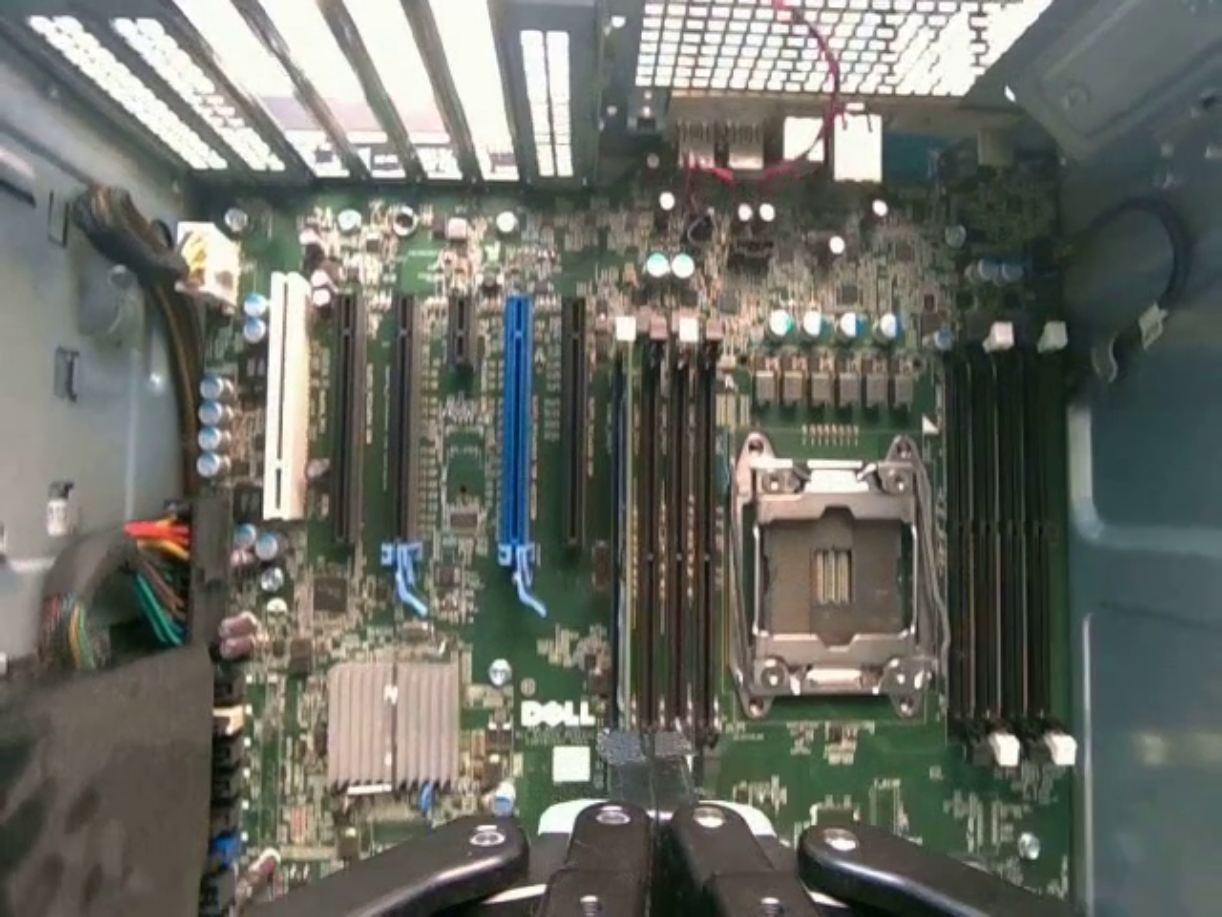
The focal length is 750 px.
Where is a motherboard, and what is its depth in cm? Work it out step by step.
Position in the image: (680, 457)
Edges: (236, 540), (1063, 523)
Size in the image = sqrt((1063 - 236)**2 + (540 - 523)**2) = 827 px
Actual size ~ 30.4 cm
Distance from the camera = focal length * actual size / size in the image = 750 * 30.4 / 827 = 27.6 cm
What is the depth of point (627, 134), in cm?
27.1
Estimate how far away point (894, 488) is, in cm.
27.5
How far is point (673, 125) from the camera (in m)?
0.269
